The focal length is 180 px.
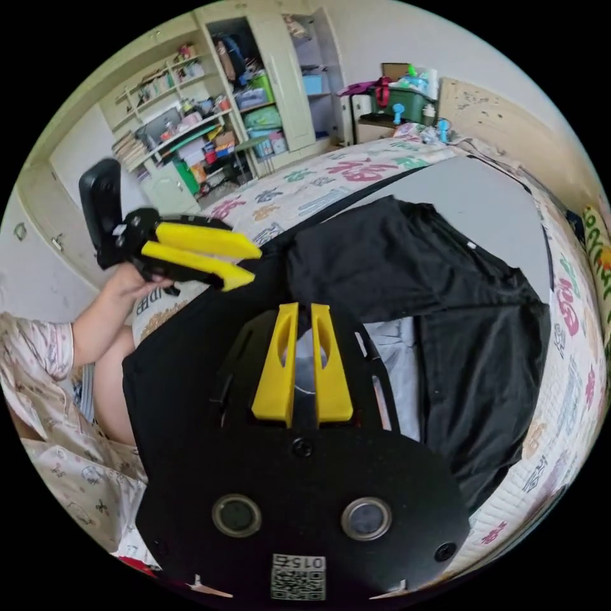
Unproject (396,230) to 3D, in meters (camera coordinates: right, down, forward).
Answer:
(0.205, -0.181, 0.355)

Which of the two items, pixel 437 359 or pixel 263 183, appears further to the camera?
pixel 263 183

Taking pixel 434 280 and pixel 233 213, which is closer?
pixel 434 280

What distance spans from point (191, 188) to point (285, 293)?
123.76 inches

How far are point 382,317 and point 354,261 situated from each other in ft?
0.41

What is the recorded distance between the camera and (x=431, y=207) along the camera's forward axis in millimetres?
362

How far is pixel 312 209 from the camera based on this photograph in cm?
50.1

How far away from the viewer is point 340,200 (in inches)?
19.60

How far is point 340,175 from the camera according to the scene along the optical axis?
61.5cm

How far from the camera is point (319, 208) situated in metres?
0.49

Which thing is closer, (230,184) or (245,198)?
(245,198)

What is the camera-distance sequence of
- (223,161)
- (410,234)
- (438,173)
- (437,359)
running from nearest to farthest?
(437,359)
(410,234)
(438,173)
(223,161)

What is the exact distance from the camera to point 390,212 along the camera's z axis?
38.3 cm

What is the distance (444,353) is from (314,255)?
0.29 m

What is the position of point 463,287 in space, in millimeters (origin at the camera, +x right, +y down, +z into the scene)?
(306, -45, 270)

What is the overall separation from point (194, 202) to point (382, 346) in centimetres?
316.8

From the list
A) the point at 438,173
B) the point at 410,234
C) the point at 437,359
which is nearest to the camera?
the point at 437,359

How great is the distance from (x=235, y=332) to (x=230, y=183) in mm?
3315

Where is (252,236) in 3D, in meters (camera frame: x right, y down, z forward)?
(-0.155, -0.220, 0.494)

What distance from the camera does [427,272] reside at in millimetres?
299

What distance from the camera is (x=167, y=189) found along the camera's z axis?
176.1 cm

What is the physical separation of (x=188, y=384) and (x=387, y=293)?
41.9 cm

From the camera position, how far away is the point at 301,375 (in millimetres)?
251
